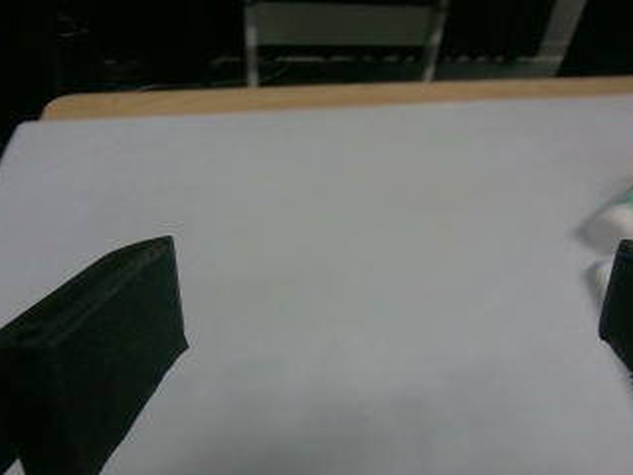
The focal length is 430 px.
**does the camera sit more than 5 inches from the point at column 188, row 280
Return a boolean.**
True

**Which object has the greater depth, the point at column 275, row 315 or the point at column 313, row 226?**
The point at column 313, row 226.

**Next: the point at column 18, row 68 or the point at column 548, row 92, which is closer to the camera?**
The point at column 548, row 92.

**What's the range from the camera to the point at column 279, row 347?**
8.1 inches.

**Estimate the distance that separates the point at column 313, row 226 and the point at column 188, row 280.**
3.2 inches.

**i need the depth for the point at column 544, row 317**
8.9 inches.

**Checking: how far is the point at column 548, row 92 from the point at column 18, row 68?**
51.4 inches.

